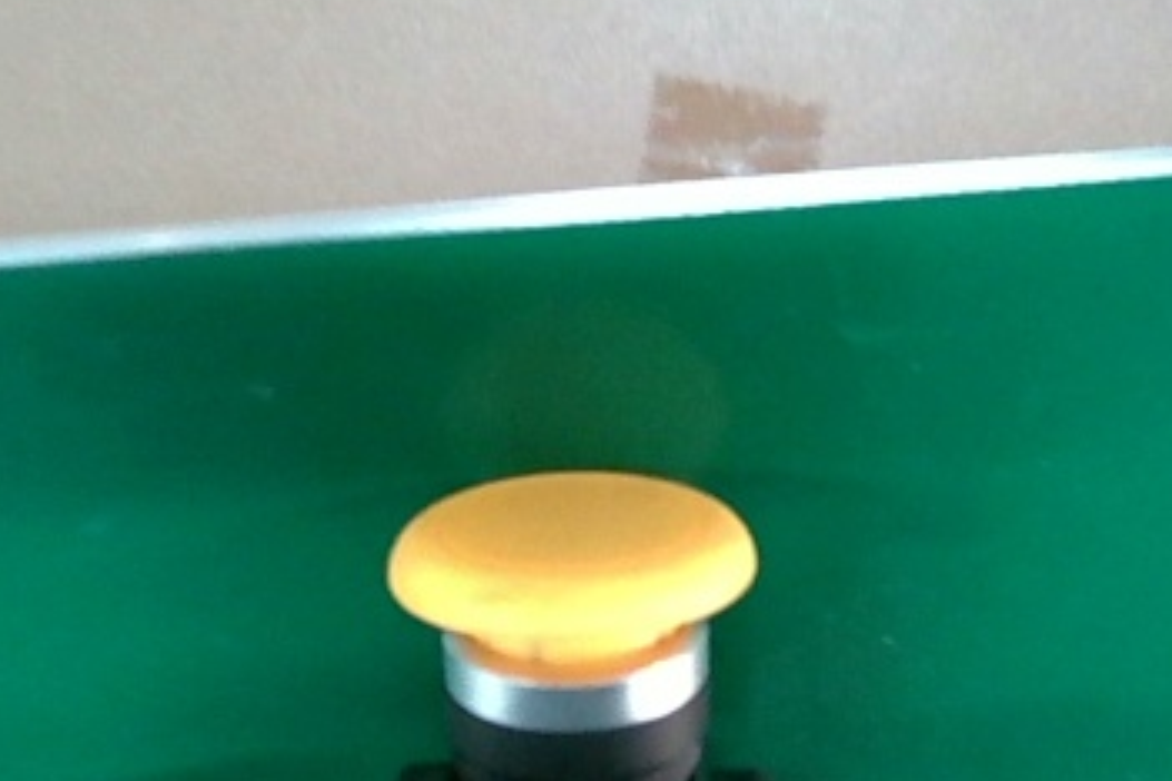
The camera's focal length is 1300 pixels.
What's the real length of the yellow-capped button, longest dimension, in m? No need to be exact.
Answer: 0.04m
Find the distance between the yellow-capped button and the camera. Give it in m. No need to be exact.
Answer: 0.13m
